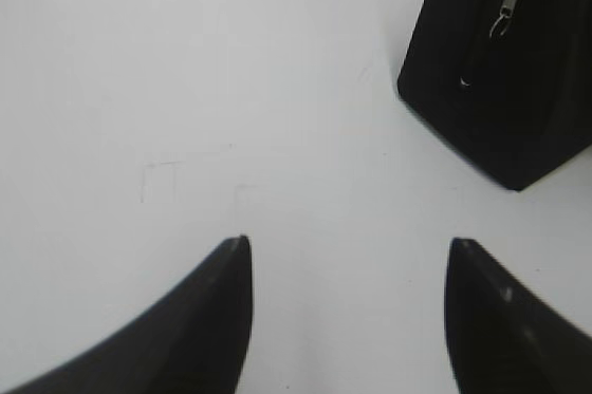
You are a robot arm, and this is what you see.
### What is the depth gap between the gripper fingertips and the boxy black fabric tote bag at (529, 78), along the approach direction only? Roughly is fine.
25 centimetres.

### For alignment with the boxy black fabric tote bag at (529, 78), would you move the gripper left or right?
Right.

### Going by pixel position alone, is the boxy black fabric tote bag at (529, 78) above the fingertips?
Yes.

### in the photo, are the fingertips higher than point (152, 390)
Yes.

